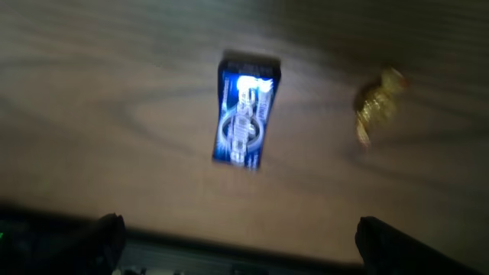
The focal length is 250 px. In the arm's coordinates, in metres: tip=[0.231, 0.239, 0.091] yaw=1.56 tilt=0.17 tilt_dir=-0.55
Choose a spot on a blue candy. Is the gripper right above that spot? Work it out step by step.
Blue candy: at (244, 114)
Where the gripper would land: (257, 112)
Error right in the picture ≈ -0.008 m
Error up in the picture ≈ -0.003 m
Picture right, in the arm's axes = (cos(yaw), sin(yaw)) = (cos(1.56), sin(1.56)) = (0.011, 1.000)
Picture up, in the arm's axes = (-sin(yaw), cos(yaw)) = (-1.000, 0.011)
Move = error right · picture right + error up · picture up = -0.008 · (0.011, 1.000) + (-0.003) · (-1.000, 0.011) = (0.003, -0.008) m
Target = tip + move = (0.231, 0.239) + (0.003, -0.008) = (0.234, 0.231) m
Length of the move = √(0.003² + (-0.008)²) = 0.009 m
Lined up (within 0.02 m)? 0.009 < 0.02, so yes
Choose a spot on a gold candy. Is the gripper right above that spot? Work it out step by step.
Gold candy: at (379, 106)
Where the gripper would land: (257, 112)
Error right in the picture ≈ 0.082 m
Error up in the picture ≈ 0.002 m
Picture right, in the arm's axes = (cos(yaw), sin(yaw)) = (cos(1.56), sin(1.56)) = (0.011, 1.000)
Picture up, in the arm's axes = (-sin(yaw), cos(yaw)) = (-1.000, 0.011)
Move = error right · picture right + error up · picture up = 0.082 · (0.011, 1.000) + 0.002 · (-1.000, 0.011) = (-0.001, 0.082) m
Target = tip + move = (0.231, 0.239) + (-0.001, 0.082) = (0.230, 0.321) m
Length of the move = √((-0.001)² + 0.082²) = 0.082 m
Lined up (within 0.02 m)? 0.082 ≥ 0.02, so no
